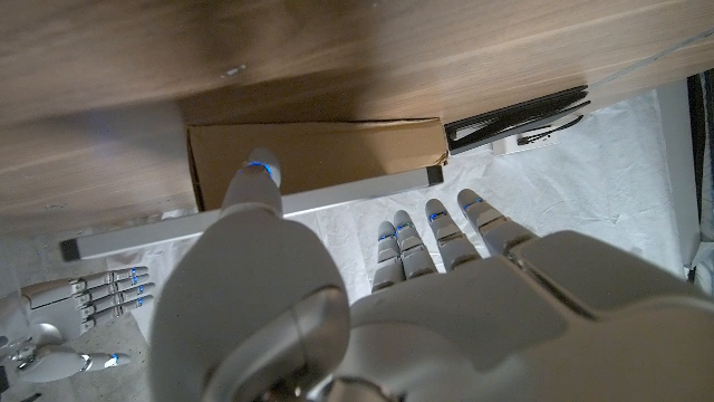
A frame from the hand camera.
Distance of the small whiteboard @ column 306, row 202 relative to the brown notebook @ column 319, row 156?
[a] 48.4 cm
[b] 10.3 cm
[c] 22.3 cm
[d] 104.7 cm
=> b
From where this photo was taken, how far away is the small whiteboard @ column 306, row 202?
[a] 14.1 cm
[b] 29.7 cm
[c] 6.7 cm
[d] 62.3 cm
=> a
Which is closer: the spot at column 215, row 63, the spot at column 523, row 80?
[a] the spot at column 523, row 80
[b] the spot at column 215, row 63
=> b
